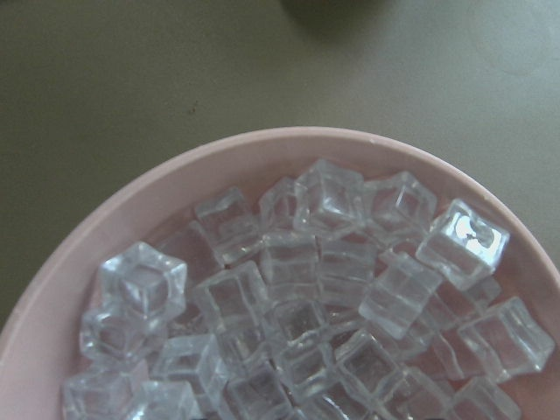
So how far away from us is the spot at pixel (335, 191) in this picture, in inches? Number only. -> 6.1
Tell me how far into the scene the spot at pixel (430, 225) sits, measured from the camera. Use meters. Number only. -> 0.156
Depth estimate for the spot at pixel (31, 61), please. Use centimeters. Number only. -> 21.9
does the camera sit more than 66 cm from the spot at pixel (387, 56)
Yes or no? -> no
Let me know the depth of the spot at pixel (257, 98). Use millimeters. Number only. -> 243
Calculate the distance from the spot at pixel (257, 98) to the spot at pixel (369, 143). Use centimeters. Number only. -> 11.8
